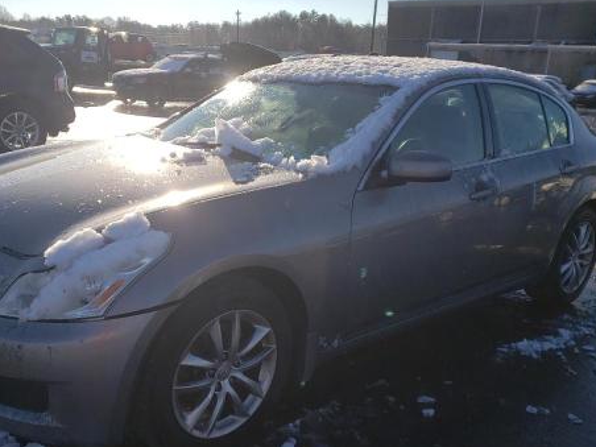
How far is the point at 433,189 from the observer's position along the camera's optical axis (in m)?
3.35

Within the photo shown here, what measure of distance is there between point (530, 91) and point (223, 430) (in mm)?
3066

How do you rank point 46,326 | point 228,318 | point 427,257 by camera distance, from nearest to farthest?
point 46,326
point 228,318
point 427,257

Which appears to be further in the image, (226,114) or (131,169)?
(226,114)

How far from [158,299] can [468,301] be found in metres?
2.13

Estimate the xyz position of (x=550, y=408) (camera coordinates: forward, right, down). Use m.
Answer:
(3.31, 1.32, 0.96)

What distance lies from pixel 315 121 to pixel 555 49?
4490 cm

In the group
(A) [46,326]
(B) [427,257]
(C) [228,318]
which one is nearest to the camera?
(A) [46,326]

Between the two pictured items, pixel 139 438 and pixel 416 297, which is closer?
pixel 139 438

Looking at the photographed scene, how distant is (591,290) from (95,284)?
4283 mm

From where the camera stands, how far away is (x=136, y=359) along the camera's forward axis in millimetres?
2261

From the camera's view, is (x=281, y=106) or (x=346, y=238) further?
(x=281, y=106)

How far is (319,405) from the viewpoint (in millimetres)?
3122

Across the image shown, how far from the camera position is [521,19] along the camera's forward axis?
188 feet

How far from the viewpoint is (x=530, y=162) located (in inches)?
159

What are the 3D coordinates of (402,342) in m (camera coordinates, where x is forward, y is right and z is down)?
(3.95, 0.66, 0.75)

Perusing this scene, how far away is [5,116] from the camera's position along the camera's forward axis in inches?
318

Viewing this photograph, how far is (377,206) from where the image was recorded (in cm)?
306

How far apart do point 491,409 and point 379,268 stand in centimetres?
96

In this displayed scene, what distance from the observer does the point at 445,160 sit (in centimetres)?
304

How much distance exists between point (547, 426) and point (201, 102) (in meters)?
2.88

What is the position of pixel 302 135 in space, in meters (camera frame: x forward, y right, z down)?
(3.36, 0.02, -0.47)

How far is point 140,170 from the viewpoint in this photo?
300cm
